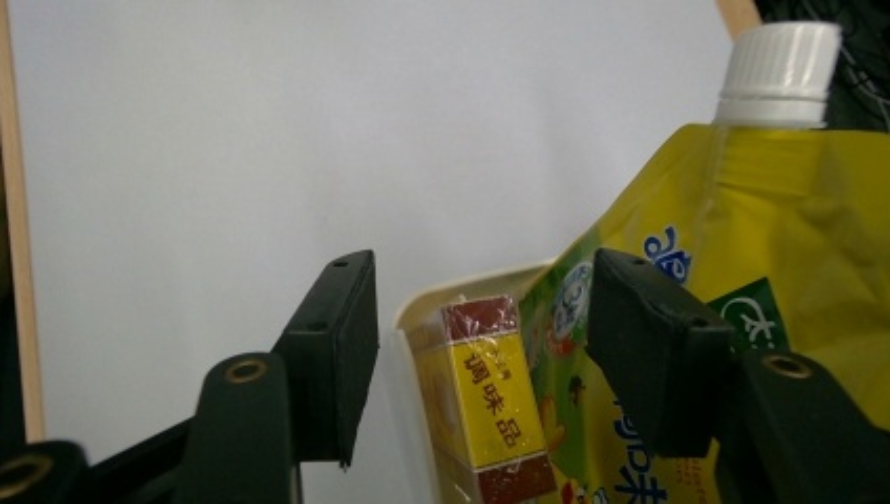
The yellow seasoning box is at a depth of 5 inches.
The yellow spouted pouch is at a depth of 4 inches.
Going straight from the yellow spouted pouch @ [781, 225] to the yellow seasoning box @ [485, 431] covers 4 inches.
